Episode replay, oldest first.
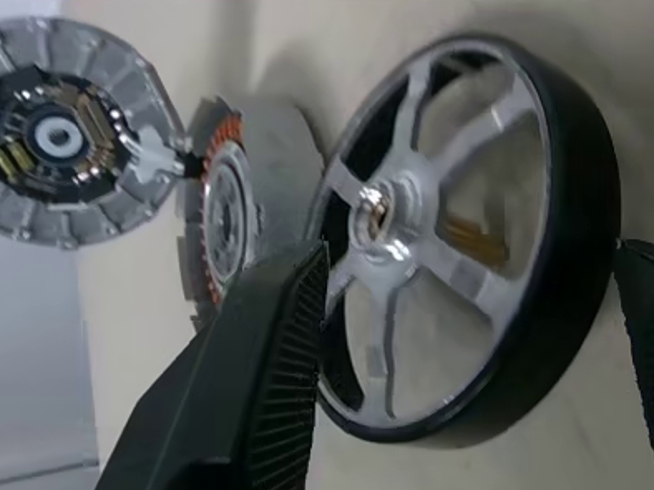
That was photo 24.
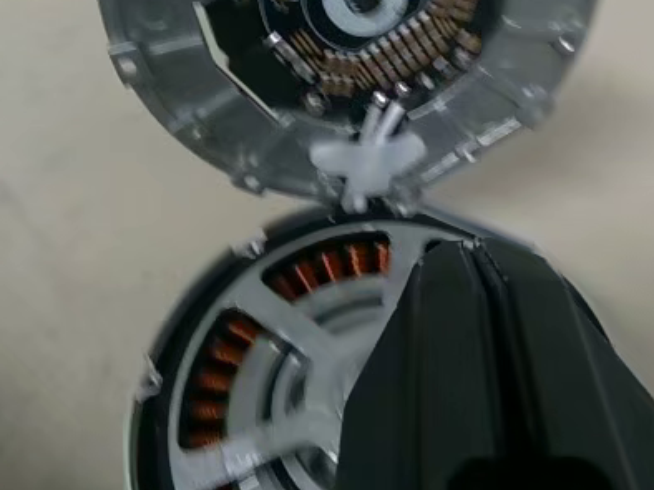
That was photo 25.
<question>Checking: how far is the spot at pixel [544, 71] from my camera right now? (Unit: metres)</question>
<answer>Maybe 0.134m.</answer>
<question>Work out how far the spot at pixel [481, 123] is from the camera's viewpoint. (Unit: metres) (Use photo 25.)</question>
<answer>The spot at pixel [481, 123] sits about 0.141m away.</answer>
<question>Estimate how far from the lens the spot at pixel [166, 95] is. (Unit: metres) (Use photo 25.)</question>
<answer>About 0.126m.</answer>
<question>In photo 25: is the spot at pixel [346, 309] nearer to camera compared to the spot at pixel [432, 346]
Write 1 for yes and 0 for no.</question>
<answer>0</answer>
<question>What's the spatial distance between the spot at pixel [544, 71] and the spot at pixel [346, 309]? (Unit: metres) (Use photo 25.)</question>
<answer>Best guess: 0.066m.</answer>
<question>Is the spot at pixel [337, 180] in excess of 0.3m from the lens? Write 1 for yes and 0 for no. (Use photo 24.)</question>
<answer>0</answer>
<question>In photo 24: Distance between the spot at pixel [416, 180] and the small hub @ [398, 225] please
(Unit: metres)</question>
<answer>About 0.010m.</answer>
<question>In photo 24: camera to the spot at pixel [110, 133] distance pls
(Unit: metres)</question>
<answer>The camera is 0.264m from the spot at pixel [110, 133].</answer>
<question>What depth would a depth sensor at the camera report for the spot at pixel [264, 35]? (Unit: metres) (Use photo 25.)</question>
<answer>I'd estimate 0.125m.</answer>
